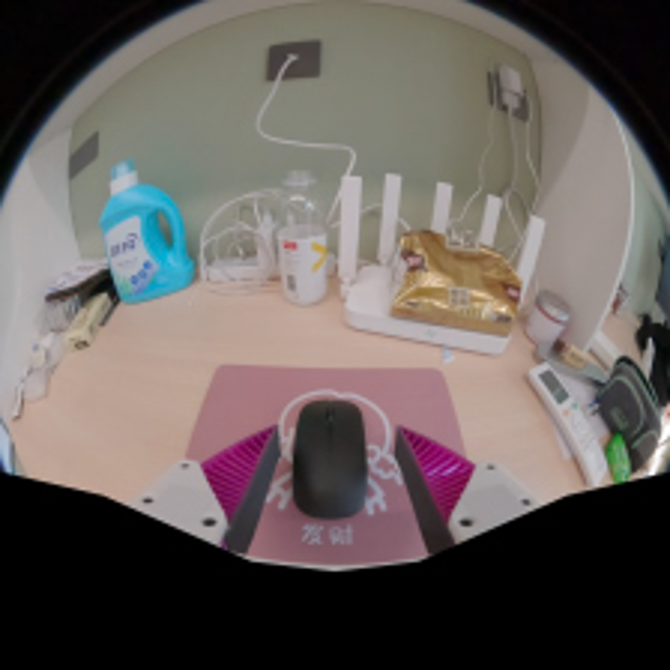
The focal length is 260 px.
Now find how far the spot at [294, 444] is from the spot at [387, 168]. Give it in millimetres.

About 409 mm.

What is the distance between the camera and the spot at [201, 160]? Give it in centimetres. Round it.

About 34 cm.

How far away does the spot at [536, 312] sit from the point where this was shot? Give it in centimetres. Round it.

About 30 cm.

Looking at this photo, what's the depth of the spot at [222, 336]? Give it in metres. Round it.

About 0.33 m.

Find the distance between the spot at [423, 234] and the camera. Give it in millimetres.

About 274 mm.

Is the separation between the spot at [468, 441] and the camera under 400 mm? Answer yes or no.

Yes.

